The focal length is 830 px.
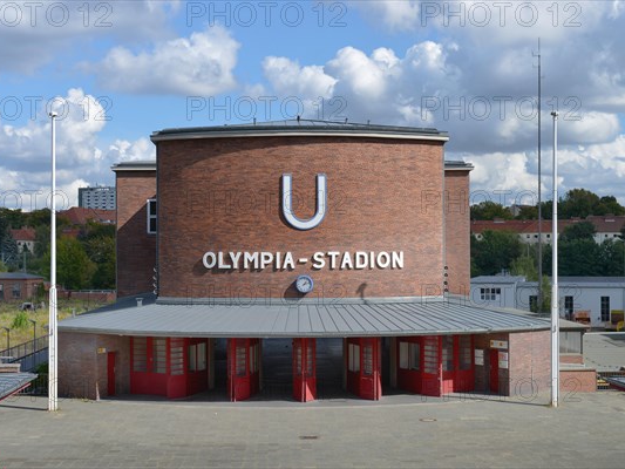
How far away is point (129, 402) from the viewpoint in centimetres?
3290

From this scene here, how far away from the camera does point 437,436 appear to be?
27.0 metres

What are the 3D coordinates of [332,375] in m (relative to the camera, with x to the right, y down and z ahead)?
(0.97, 6.86, 40.11)

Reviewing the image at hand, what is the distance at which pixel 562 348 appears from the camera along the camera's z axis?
139ft

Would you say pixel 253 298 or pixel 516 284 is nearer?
pixel 253 298

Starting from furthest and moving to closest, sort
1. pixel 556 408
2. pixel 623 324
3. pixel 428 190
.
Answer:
pixel 623 324
pixel 428 190
pixel 556 408

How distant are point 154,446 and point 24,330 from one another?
121 ft

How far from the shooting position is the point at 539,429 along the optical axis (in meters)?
28.0

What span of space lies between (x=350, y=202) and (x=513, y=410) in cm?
1110

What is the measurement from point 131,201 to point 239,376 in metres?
15.6

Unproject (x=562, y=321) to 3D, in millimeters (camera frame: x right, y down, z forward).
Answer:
(13453, 4705, 44655)

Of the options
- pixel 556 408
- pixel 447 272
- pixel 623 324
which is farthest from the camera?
pixel 623 324

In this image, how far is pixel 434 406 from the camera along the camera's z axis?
32.3m

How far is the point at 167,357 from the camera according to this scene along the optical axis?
33953mm

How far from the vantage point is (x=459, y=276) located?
4658 centimetres

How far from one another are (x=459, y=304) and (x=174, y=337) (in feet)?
44.3

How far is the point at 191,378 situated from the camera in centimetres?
3484

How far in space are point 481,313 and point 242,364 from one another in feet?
34.4

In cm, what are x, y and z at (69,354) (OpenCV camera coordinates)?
(-993, 492, 3365)

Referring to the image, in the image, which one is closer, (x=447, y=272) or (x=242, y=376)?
(x=242, y=376)

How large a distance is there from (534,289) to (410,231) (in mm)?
35268

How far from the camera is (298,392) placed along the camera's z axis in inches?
1303

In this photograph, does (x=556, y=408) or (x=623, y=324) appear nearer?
(x=556, y=408)
